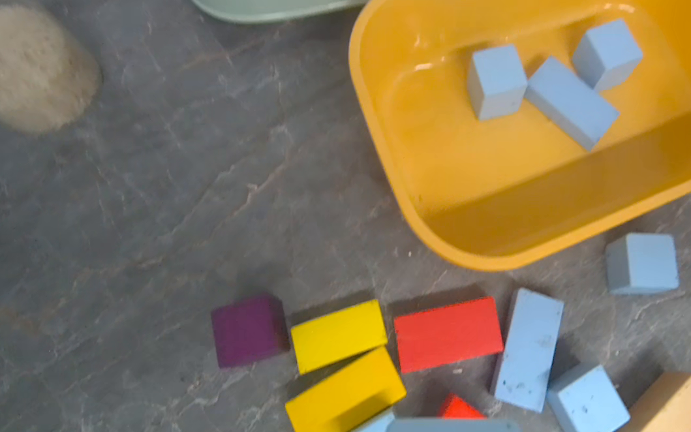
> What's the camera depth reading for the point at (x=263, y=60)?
about 0.320 meters
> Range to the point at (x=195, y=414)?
about 0.268 meters
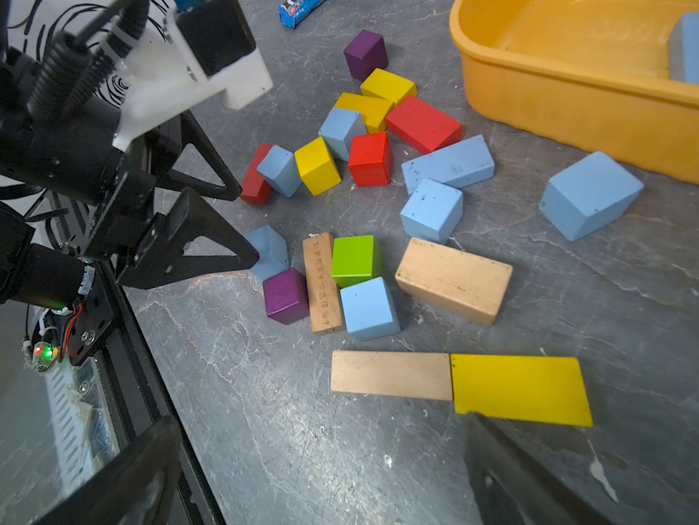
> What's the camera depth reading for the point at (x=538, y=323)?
about 0.187 meters
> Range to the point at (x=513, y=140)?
about 0.234 meters
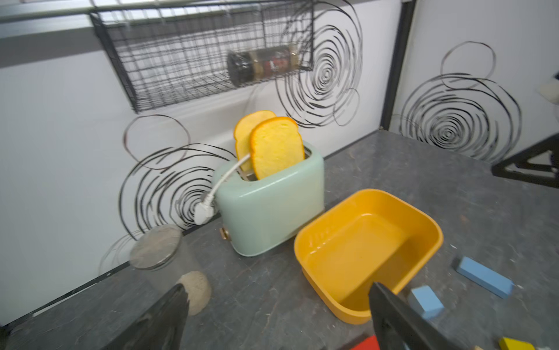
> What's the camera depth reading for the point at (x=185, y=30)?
about 0.358 meters
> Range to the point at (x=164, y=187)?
about 0.471 meters
